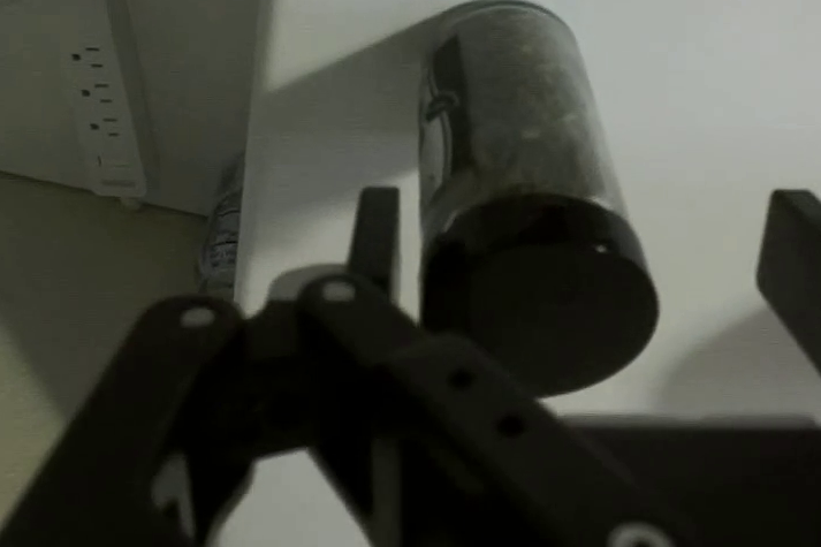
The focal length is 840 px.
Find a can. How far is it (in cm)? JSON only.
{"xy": [534, 281], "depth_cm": 15.0}
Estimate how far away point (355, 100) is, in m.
0.23
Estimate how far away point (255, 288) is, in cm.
27.7
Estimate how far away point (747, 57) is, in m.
0.23
